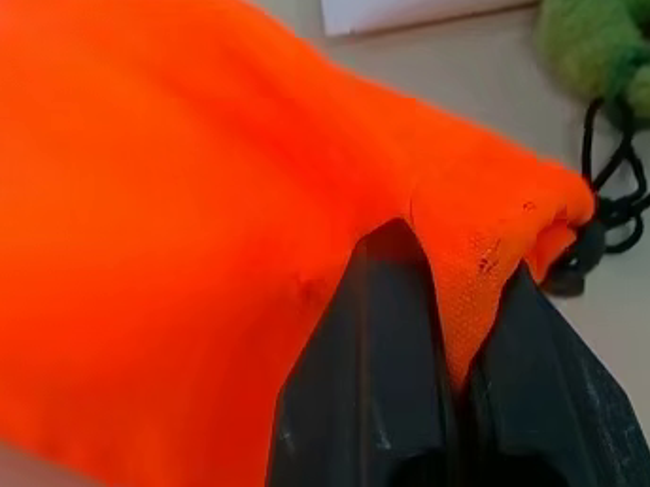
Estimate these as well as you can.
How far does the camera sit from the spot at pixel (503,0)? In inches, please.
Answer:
9.0 inches
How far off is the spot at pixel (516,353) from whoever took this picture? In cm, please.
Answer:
6.7 centimetres
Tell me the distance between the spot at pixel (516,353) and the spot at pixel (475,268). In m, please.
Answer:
0.009 metres
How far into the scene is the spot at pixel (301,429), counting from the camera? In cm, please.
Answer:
6.4 centimetres
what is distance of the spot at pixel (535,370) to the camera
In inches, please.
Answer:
2.6 inches
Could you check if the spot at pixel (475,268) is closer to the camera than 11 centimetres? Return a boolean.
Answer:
true
